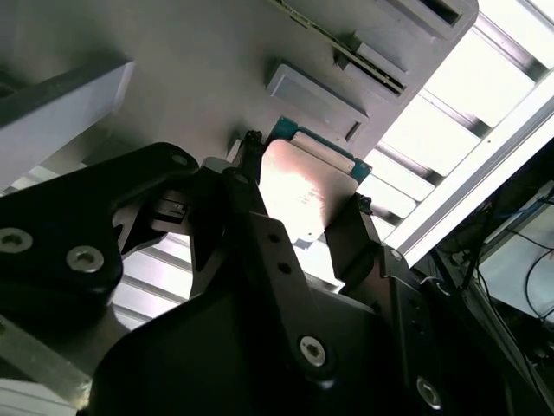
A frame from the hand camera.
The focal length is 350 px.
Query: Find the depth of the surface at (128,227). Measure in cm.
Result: Somewhere near 9.4 cm.
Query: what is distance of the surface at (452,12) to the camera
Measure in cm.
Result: About 15.0 cm.
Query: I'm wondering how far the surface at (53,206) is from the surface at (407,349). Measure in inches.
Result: It's about 3.2 in.
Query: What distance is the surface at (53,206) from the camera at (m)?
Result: 0.071 m, roughly.
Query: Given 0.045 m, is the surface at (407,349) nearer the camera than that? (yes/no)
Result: No.
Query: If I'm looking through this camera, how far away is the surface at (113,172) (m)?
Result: Roughly 0.089 m from the viewpoint.
